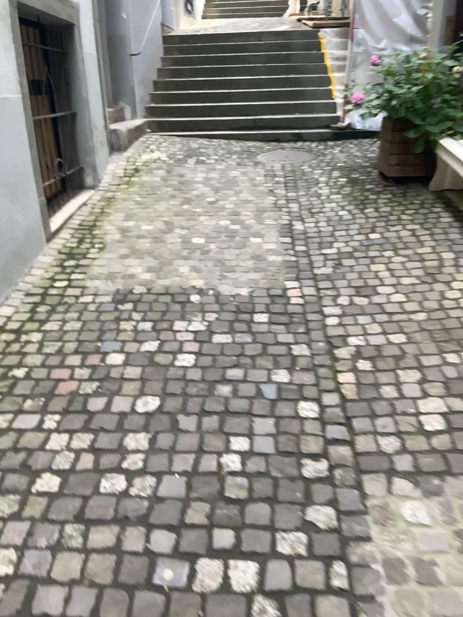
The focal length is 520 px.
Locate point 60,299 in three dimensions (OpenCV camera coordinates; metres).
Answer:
(-0.99, -0.02, 2.99)

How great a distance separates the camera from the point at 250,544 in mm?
1590

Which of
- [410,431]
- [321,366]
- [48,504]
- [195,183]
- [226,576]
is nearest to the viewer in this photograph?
[226,576]

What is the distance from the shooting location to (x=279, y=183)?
4.86 metres

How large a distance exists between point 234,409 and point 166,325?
0.74 metres

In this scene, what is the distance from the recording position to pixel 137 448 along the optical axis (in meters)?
1.95

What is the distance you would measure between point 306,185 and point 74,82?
2.19 metres

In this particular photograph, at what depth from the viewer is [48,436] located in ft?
6.59

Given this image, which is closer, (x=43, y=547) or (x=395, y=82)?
(x=43, y=547)

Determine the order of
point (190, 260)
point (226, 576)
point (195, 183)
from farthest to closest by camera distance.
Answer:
point (195, 183) → point (190, 260) → point (226, 576)

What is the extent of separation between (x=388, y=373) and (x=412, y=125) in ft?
9.22

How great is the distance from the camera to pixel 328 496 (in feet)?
5.81

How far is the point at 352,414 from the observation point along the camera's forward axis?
6.95 ft

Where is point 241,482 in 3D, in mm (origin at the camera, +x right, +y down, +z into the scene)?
(38, 637, 1821)

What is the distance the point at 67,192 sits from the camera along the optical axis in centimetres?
448

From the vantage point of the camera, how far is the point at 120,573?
4.94 ft

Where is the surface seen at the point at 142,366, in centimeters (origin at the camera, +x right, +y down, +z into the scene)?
(-41, 30, 241)

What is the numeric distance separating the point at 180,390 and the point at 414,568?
1.13 m

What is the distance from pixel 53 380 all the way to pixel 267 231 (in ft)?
6.98

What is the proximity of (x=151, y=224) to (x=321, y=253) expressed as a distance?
139cm

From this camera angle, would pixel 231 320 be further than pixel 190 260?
No

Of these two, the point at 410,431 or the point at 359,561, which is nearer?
the point at 359,561

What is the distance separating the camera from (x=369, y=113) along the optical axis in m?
4.36
